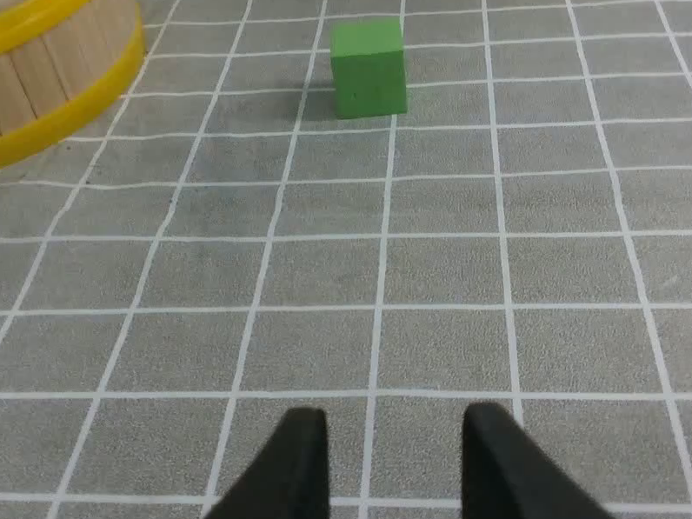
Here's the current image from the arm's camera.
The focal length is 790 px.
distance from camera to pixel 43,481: 10 in
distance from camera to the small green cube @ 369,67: 15 in
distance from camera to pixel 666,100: 15 in
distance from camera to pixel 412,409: 10 in
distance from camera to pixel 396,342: 11 in
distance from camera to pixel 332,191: 14 in
